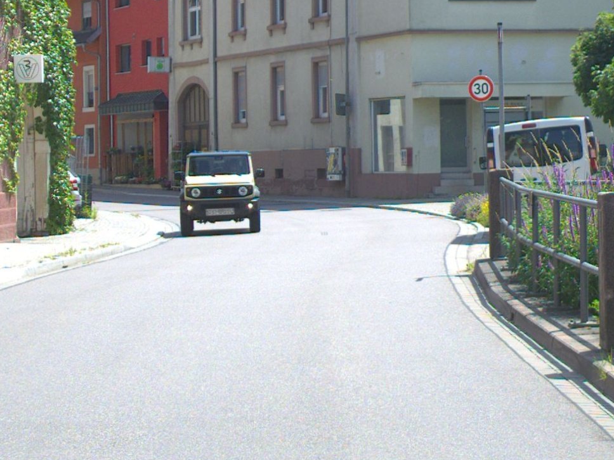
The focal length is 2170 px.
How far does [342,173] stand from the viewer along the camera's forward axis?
225 feet

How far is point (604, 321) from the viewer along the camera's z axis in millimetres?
17298

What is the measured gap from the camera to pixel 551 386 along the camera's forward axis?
46.4 feet

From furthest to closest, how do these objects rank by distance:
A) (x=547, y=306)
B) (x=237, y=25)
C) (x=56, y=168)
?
(x=237, y=25) → (x=56, y=168) → (x=547, y=306)

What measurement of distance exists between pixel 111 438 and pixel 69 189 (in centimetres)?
3215

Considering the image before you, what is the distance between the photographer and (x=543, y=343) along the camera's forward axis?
17.4 meters

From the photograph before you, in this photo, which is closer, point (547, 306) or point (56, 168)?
point (547, 306)

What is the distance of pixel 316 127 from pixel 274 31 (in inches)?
187

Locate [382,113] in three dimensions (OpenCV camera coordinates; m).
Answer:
(2.28, -3.52, 65.80)

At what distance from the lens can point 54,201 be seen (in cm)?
4335

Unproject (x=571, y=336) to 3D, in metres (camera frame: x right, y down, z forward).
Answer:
(2.04, 0.82, 16.85)

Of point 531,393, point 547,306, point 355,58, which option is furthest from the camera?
point 355,58

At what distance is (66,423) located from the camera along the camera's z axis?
39.7ft

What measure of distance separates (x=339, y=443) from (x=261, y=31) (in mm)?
63410

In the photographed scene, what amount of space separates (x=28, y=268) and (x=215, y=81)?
50542 millimetres

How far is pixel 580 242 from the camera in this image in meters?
18.7

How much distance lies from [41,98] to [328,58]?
100 ft

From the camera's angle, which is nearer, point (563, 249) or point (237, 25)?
point (563, 249)

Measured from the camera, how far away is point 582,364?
15.6 metres

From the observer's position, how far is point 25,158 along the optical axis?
126ft

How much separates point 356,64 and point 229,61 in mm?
11069

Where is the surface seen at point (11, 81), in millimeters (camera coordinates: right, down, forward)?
(-5087, -2545, 37357)
